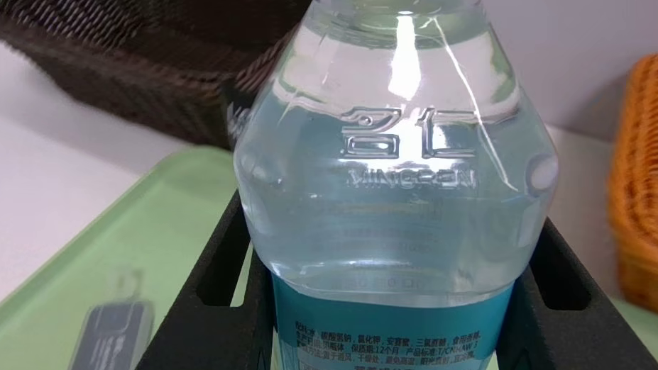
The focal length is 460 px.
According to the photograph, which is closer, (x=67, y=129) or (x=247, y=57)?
(x=67, y=129)

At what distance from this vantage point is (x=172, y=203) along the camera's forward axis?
352mm

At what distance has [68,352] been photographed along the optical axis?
27.0cm

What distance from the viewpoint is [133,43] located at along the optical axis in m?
0.501

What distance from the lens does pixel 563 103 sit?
1.237 ft

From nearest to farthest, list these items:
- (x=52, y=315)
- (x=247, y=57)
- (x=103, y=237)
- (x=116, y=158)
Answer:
(x=52, y=315) → (x=103, y=237) → (x=116, y=158) → (x=247, y=57)

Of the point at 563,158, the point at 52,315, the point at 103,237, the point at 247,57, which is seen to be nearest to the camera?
the point at 52,315

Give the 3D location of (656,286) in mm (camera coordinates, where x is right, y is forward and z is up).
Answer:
(170, 235, -53)

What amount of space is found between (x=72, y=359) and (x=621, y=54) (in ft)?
1.351

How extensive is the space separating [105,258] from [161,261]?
4.0 cm

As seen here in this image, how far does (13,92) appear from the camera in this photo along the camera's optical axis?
18.69 inches

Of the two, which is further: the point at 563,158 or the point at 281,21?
the point at 281,21

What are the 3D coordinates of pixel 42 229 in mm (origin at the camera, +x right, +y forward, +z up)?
(-212, 342, -33)

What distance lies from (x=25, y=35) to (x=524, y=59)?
385 millimetres

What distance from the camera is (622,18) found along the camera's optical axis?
316mm

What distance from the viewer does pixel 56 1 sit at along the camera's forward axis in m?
0.439

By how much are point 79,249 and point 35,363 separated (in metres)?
0.080

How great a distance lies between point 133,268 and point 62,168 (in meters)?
0.141

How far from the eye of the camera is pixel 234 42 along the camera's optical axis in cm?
47.8

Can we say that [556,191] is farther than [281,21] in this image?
No

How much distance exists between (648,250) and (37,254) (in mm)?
371

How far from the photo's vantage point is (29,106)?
0.455m

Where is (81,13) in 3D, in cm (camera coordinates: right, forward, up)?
(-24.8, 46.2, 17.2)
